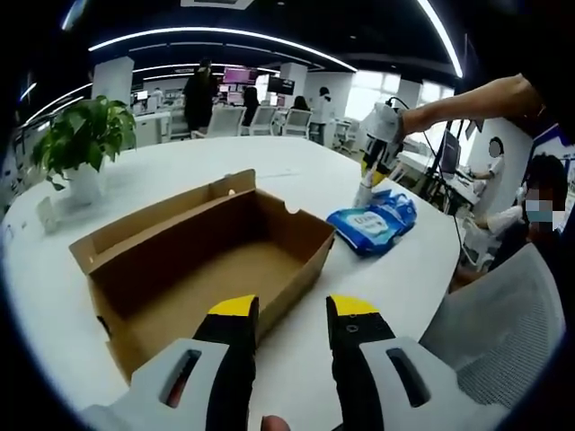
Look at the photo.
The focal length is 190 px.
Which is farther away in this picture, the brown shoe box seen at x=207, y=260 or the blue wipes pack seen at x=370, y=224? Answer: The blue wipes pack
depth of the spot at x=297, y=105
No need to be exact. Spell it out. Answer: Two thousand nine hundred seven millimetres
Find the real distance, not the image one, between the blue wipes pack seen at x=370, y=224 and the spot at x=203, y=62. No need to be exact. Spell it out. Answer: Two thousand nine hundred seventy-one millimetres
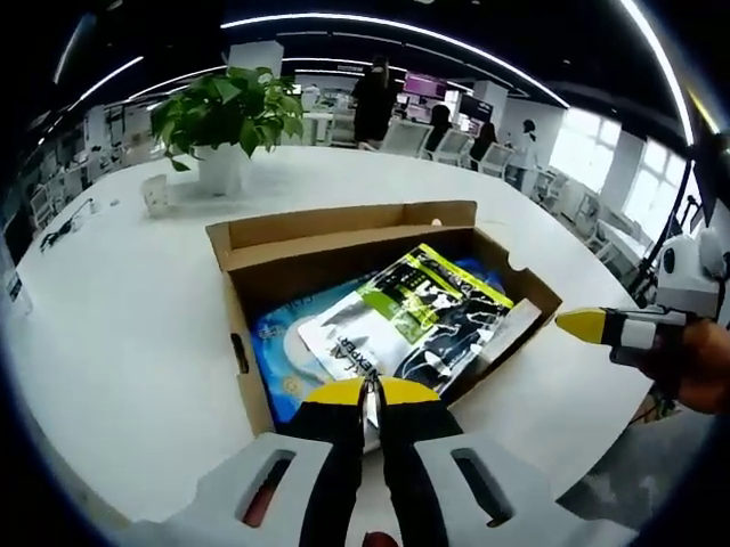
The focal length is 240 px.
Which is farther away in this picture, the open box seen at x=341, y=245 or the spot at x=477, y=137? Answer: The spot at x=477, y=137
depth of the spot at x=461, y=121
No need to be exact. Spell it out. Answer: Three thousand two hundred forty-nine millimetres
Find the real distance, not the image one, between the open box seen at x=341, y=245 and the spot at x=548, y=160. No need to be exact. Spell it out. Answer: Six thousand one hundred fifty-five millimetres
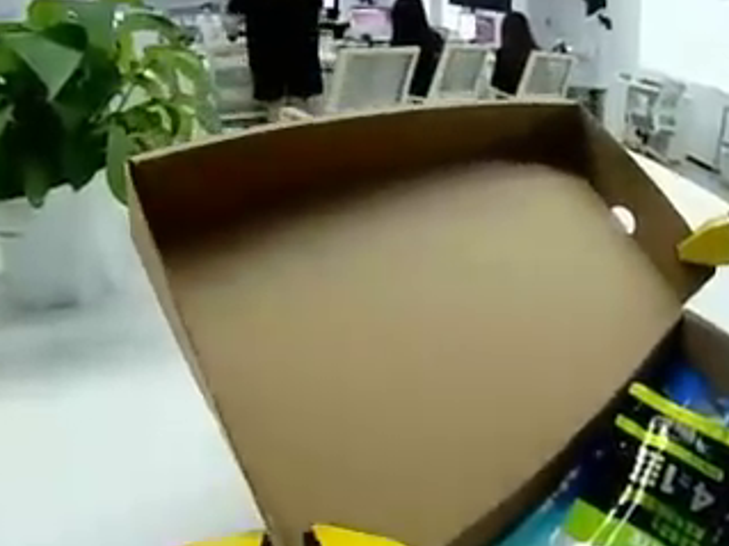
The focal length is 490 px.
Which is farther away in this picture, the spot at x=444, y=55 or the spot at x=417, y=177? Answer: The spot at x=444, y=55
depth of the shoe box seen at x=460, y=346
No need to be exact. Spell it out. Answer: One hundred ninety-one millimetres
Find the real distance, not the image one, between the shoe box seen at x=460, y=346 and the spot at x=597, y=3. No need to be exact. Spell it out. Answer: Three thousand nine hundred sixty-nine millimetres
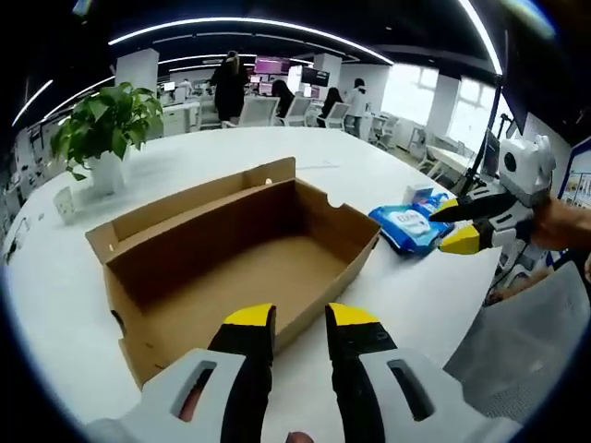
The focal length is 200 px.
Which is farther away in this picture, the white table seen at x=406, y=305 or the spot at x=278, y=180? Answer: The spot at x=278, y=180
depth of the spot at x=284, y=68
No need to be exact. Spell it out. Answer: Two thousand five hundred ninety-nine millimetres
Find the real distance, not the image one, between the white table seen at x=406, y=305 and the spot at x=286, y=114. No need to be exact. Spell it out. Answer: Two thousand six hundred sixty-nine millimetres
